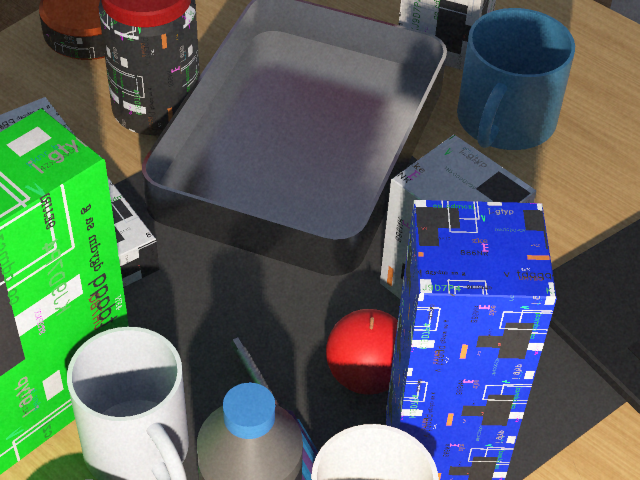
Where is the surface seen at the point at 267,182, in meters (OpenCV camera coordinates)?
(-0.043, -0.047, 1.000)

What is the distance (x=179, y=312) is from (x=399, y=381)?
223mm

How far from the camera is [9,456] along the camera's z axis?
81.4cm

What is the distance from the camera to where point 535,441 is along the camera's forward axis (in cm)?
85.0

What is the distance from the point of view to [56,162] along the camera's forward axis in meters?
0.71

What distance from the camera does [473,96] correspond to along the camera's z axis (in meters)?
1.02

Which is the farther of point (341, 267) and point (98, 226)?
point (341, 267)

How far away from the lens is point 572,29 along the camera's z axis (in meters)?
1.15

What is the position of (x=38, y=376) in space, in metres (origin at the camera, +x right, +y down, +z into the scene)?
(-0.181, 0.088, 0.786)

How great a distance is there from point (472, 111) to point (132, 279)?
322mm

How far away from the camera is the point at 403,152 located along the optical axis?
3.232 feet

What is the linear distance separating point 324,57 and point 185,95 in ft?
0.51

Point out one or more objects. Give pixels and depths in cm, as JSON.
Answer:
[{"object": "box", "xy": [470, 331], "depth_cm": 67.4}, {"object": "can", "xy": [72, 28], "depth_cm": 107.3}]

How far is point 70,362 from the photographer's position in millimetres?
778

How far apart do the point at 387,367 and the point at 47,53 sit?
472 mm

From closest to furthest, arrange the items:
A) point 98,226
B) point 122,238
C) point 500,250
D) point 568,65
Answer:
1. point 500,250
2. point 98,226
3. point 122,238
4. point 568,65

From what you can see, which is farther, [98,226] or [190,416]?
[190,416]

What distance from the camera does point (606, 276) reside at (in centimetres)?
93.4
